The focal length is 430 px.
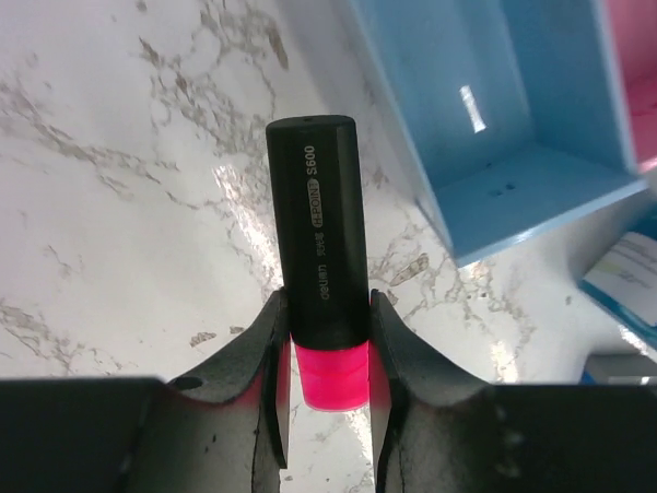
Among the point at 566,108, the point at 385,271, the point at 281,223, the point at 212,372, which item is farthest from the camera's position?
the point at 385,271

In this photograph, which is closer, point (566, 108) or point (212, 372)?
point (212, 372)

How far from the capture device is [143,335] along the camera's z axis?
0.247 meters

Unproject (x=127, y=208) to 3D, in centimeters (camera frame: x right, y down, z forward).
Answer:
(-10.3, -2.0, 22.0)

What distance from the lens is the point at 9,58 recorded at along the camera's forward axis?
192 mm

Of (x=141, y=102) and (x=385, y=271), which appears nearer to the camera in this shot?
(x=141, y=102)

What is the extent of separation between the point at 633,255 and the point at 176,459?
246 millimetres

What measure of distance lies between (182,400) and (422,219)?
0.208m

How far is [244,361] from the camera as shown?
0.284 feet

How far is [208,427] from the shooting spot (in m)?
0.047

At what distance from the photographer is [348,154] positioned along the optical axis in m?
0.119

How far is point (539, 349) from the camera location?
0.275m

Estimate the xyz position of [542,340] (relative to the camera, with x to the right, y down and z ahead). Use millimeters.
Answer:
(138, 61, 272)

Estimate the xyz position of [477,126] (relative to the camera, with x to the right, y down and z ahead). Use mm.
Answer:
(76, -61, 217)

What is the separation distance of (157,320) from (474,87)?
211 mm

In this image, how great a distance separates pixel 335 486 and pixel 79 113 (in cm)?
28.2

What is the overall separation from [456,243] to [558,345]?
0.159 m

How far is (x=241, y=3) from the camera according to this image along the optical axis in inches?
7.55

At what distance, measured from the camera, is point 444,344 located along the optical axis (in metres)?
0.267

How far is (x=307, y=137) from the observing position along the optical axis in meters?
0.116

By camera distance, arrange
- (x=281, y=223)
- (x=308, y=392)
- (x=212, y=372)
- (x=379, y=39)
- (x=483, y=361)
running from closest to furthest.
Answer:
(x=212, y=372) < (x=281, y=223) < (x=308, y=392) < (x=379, y=39) < (x=483, y=361)

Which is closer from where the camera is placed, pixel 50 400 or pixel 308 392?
pixel 50 400

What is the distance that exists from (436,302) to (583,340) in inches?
4.24
